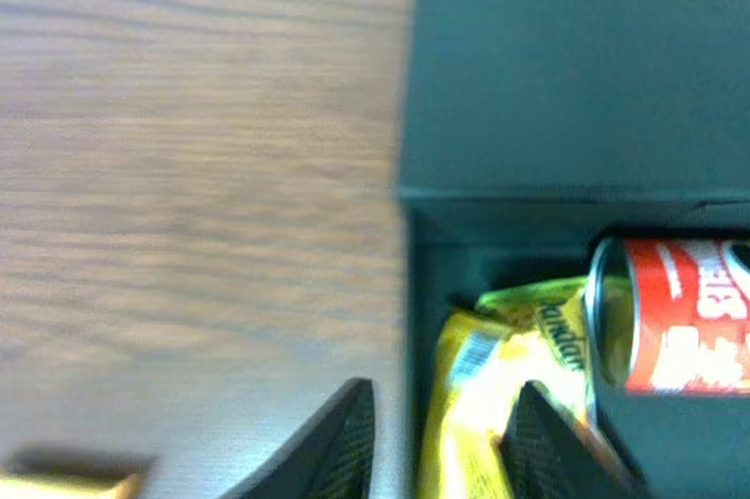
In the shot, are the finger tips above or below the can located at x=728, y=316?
below
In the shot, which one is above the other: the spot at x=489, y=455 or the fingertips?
the fingertips
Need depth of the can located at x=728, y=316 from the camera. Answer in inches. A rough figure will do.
~7 in
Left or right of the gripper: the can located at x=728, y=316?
right
